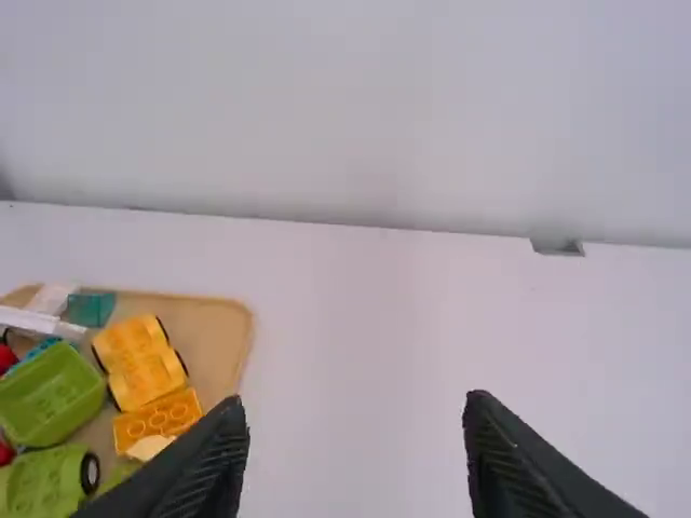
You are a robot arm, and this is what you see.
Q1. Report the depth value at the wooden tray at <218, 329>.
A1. about 427 mm

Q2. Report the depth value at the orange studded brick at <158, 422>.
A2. about 335 mm

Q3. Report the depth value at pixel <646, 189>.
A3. about 532 mm

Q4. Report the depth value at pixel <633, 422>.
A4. about 378 mm

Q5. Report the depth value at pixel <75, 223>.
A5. about 543 mm

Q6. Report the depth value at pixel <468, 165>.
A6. about 526 mm

